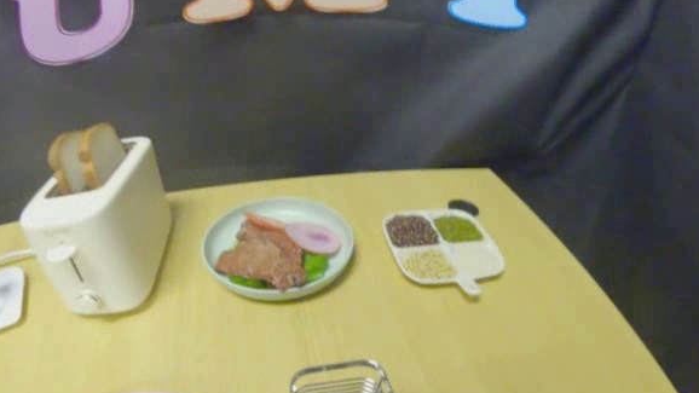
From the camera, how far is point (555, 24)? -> 69.0 cm.
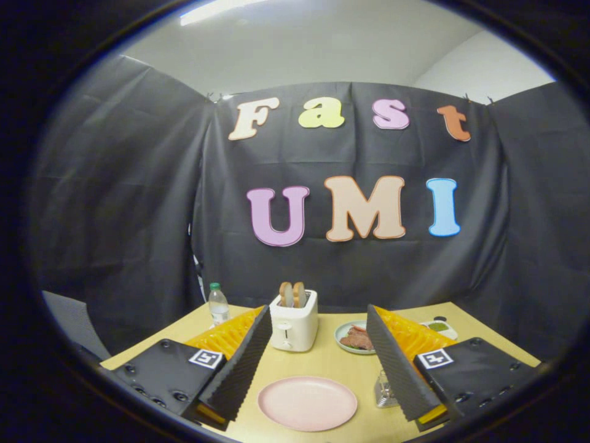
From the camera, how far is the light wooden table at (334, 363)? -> 40.9 cm.
